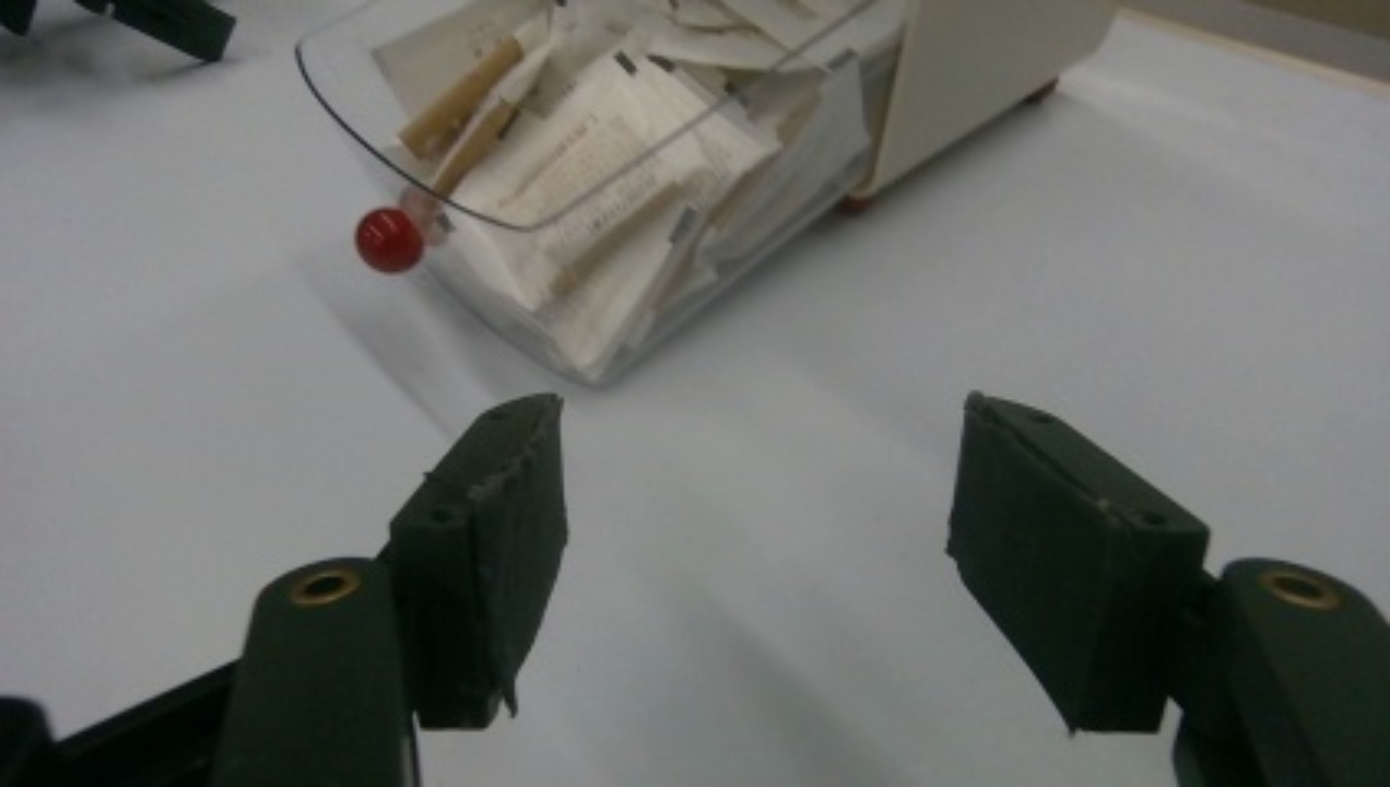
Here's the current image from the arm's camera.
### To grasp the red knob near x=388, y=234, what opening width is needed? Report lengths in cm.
~1.6 centimeters.

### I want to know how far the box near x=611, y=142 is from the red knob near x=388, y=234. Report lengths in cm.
~6.1 centimeters.

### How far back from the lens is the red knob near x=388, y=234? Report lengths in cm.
~18.1 centimeters.

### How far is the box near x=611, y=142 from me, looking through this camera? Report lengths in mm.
~183 millimeters.

